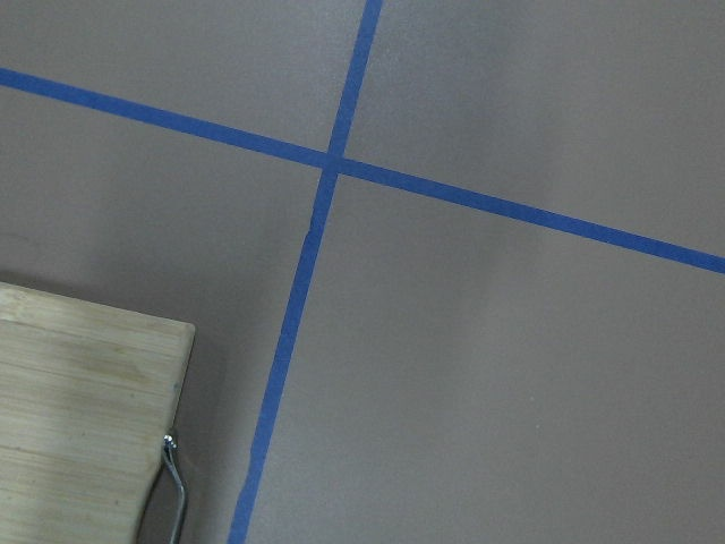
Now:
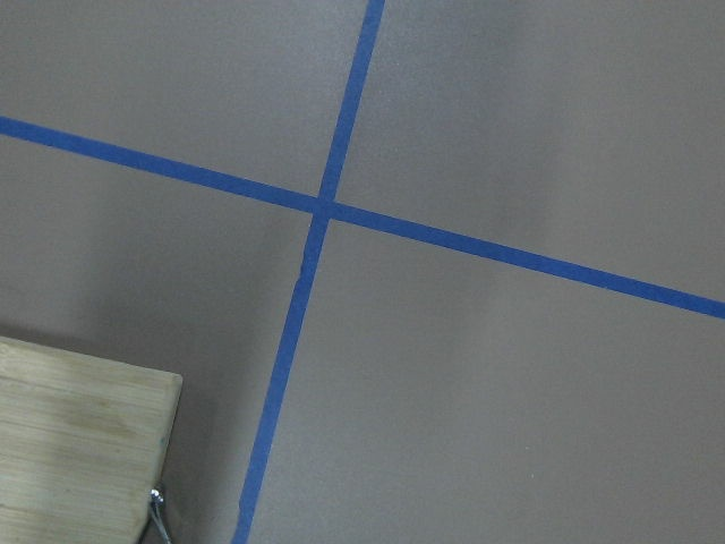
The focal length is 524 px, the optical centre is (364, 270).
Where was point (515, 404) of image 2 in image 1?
[520, 355]
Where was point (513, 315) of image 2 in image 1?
[518, 269]
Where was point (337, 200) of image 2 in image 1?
[345, 155]
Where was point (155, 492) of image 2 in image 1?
[169, 437]
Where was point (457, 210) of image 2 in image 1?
[462, 166]
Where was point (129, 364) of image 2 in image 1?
[143, 313]
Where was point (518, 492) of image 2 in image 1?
[523, 442]
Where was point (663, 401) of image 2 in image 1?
[664, 354]
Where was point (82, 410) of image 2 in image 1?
[97, 356]
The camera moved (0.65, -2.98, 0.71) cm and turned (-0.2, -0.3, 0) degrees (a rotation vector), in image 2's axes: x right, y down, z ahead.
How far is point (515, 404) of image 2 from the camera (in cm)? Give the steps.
Same point in image 1: (520, 355)
Lens distortion: small
Corrected for the turn = (520, 355) rotated by (0.2, 0.3, 0) degrees = (523, 353)
Parallax in y = 353 − 404 = -51 px
Pixels from centre = 353 − 270 = 83 px
Depth = (focal length × move down − pixels from centre × move ahead) ÷ parallax = (524 × (-2.98) − 83 × 0.71) ÷ (-51) = (-1561.52 − 58.93) ÷ (-51) = -1620.45 ÷ (-51) = 31.8 cm
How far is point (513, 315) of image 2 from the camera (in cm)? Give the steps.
Same point in image 1: (518, 269)
Lens distortion: small
Corrected for the turn = (518, 269) rotated by (0.2, 0.3, 0) degrees = (521, 267)
Parallax in y = 267 − 315 = -48 px
Pixels from centre = 267 − 270 = -3 px
Depth = (focal length × move down − pixels from centre × move ahead) ÷ parallax = (524 × (-2.98) − (-3) × 0.71) ÷ (-48) = (-1561.52 − (-2.13)) ÷ (-48) = -1559.39 ÷ (-48) = 32.5 cm
